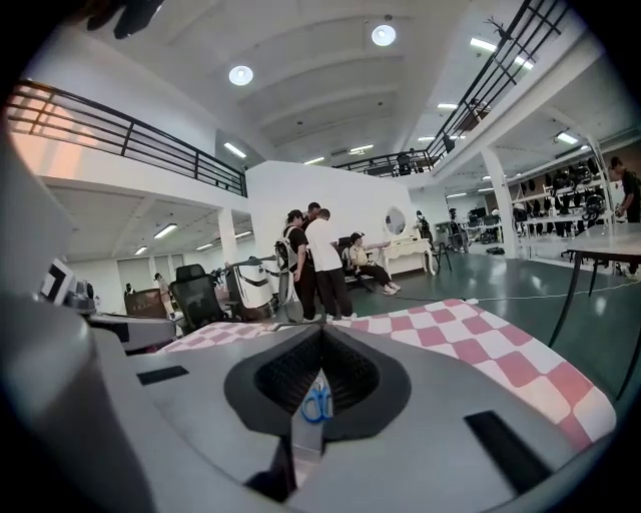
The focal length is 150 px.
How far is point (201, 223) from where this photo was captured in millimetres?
4115

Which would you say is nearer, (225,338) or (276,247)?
(225,338)

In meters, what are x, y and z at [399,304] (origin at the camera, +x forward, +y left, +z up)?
(1.925, -1.088, -0.740)

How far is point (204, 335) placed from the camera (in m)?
0.539

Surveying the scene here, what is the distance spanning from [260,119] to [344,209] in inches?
195.29

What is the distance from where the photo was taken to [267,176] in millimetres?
3698

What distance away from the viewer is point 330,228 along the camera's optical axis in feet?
6.058

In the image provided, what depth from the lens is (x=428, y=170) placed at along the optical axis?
4159mm

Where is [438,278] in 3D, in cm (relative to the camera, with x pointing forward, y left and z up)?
(241.5, -219.3, -50.2)

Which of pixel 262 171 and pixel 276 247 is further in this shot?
pixel 262 171

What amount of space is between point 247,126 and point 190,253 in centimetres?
602.2

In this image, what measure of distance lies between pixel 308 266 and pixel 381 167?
175.94 inches

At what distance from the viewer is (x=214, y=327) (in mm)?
626

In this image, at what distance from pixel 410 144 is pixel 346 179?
5164 mm

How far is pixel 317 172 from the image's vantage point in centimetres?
334.6

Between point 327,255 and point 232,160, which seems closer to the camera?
point 327,255

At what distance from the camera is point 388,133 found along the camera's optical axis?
5.709m
